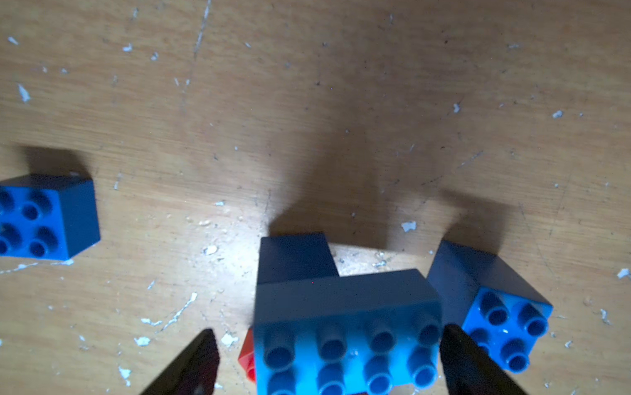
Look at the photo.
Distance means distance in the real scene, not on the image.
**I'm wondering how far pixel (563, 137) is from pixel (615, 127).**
~2.3 cm

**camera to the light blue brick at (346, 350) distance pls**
~7.7 cm

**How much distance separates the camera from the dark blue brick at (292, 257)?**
~12.1 cm

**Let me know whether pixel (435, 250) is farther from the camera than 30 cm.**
nope

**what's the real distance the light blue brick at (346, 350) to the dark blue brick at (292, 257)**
~5.0 cm

